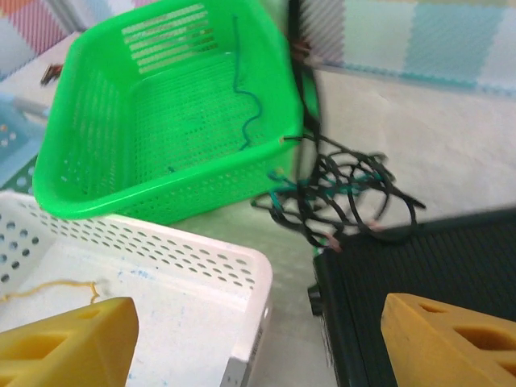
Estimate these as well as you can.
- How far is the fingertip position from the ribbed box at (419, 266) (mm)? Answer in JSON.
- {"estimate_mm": 150}
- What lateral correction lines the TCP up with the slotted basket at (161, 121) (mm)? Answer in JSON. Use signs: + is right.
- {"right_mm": -135}
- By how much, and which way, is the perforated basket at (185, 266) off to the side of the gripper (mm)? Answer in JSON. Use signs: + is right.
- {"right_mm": -62}
